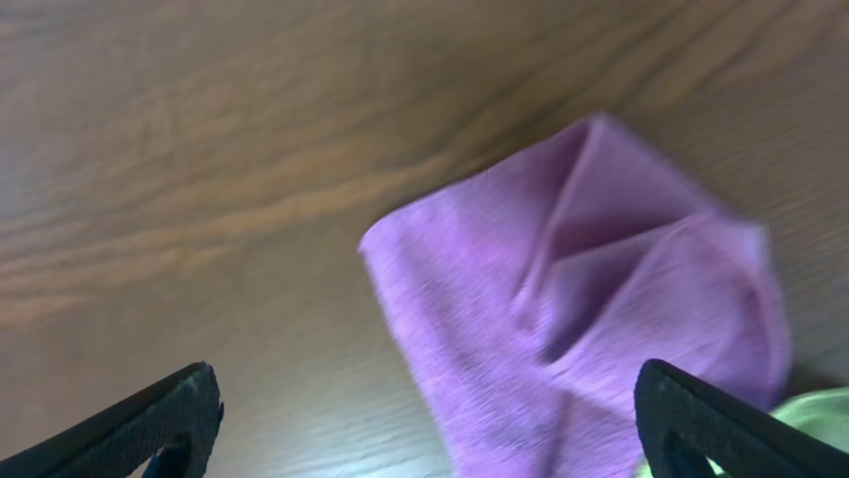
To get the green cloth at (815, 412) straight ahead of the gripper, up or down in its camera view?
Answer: Camera frame says down.
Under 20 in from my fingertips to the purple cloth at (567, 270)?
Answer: yep
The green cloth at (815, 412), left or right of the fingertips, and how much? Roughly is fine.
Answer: My estimate is 7 in right.
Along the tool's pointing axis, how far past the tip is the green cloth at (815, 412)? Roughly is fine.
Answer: The green cloth at (815, 412) is 3 in ahead.
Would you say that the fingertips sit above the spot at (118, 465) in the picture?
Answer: Yep.
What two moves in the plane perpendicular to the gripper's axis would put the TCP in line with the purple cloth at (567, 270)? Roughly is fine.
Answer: Move the gripper 3 in right and 2 in down.
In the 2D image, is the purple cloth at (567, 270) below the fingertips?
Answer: Nope.
